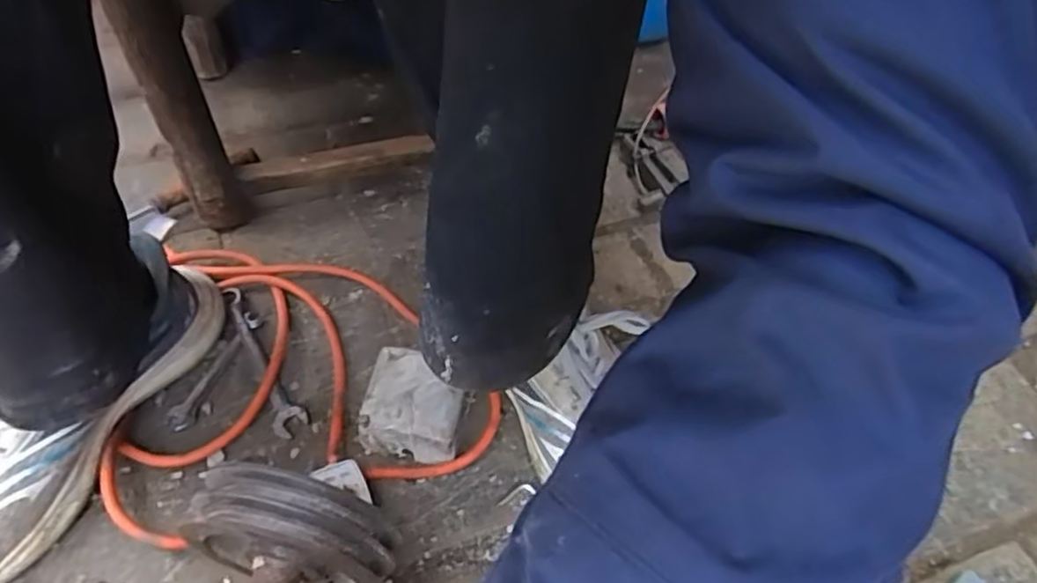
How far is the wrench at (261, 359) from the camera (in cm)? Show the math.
Edge pixels: (234, 287), (291, 439)
Real span across the line of sight ≈ 13.3 cm
Span in pixels = √((291 - 234)² + (439 - 287)²) = 162 px
Focal length ≈ 660 px
Depth = focal length × real span / span in pixels = 660 × 13.3 / 162 = 54.2 cm
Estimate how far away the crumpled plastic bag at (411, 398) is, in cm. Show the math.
Edge pixels: (415, 349), (415, 461)
Real span across the line of sight ≈ 8.5 cm
Span in pixels = 461 - 349 = 112 px
Depth = focal length × real span / span in pixels = 660 × 8.5 / 112 = 50.1 cm
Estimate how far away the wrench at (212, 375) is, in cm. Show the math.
Edge pixels: (258, 319), (179, 432)
Real span across the line of sight ≈ 11.2 cm
Span in pixels = √((258 - 179)² + (432 - 319)²) = 138 px
Depth = focal length × real span / span in pixels = 660 × 11.2 / 138 = 53.6 cm
